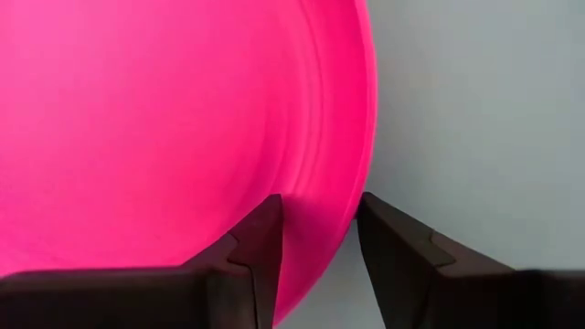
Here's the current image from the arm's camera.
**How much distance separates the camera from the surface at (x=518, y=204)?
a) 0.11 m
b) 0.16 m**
a

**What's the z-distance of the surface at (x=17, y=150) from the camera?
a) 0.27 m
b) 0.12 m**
b

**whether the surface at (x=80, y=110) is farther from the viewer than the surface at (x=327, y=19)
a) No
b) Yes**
b

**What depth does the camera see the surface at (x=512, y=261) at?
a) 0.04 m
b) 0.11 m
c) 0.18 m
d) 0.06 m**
b

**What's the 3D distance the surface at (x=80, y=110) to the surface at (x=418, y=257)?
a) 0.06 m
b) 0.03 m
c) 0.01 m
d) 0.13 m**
d

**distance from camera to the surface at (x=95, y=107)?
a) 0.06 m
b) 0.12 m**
b

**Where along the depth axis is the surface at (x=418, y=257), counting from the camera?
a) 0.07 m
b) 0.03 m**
a

